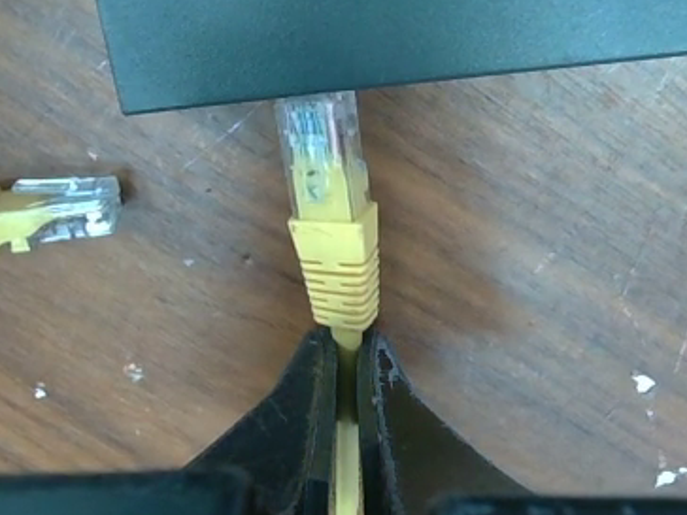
please estimate depth for pixel (33, 321)
Answer:
Approximately 6.0 inches.
At what distance from the camera does pixel (12, 370) appear?
Answer:
About 6.2 inches.
What's the distance from my viewpoint to pixel (78, 44)?
Answer:
Around 5.2 inches.
